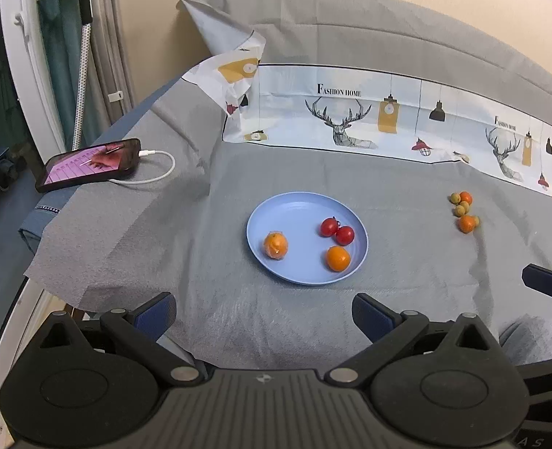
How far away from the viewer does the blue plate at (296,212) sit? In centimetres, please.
47.7
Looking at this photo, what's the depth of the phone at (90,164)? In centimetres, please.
28.9
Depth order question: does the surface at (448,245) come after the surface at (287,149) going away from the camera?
no
